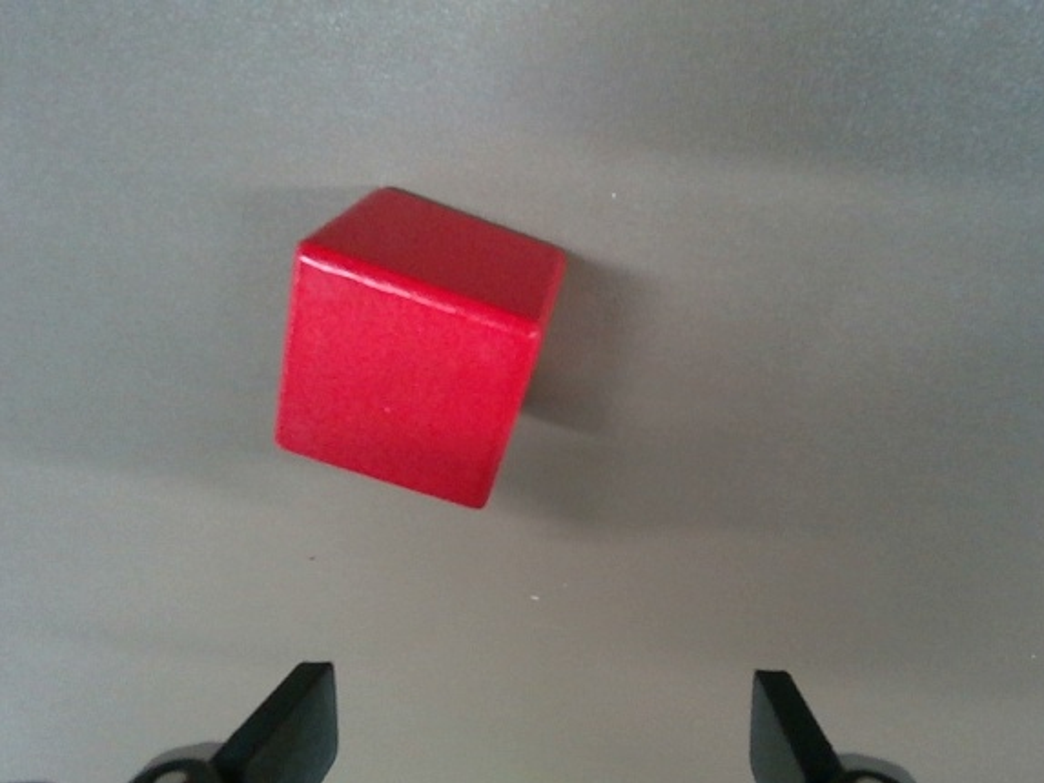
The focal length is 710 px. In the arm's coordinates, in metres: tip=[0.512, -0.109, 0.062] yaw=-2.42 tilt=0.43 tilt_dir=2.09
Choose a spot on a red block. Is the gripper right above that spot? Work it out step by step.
Red block: pixel (423, 301)
Spot straight below the gripper: (576, 520)
Offset right in the image: about -0.023 m
Offset up in the image: about 0.090 m
Image right, in the arm's axes = (cos(yaw), sin(yaw)) = (cos(-2.42), sin(-2.42)) = (-0.751, -0.661)
Image up, in the arm's axes = (-sin(yaw), cos(yaw)) = (0.661, -0.751)
Move = offset right * image right + offset up * image up = -0.023 * (-0.751, -0.661) + 0.090 * (0.661, -0.751) = (0.077, -0.052) m
New position = tip + move = (0.512, -0.109) + (0.077, -0.052) = (0.589, -0.161) m
Distance to move = sqrt(0.077^2 + (-0.052)^2) = 0.093 m
Lined up (within 0.02 m)? 0.093 >= 0.02, so no
